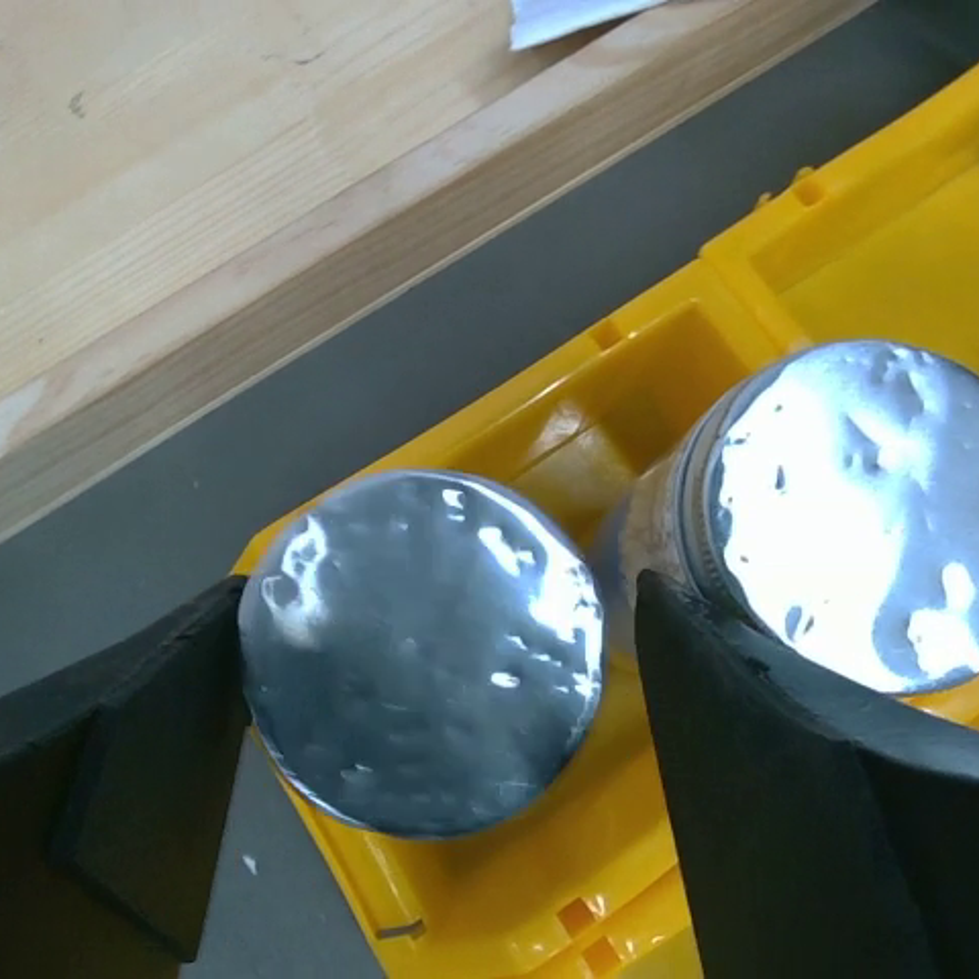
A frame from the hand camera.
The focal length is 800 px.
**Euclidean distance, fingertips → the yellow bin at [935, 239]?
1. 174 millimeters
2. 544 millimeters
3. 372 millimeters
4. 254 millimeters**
4

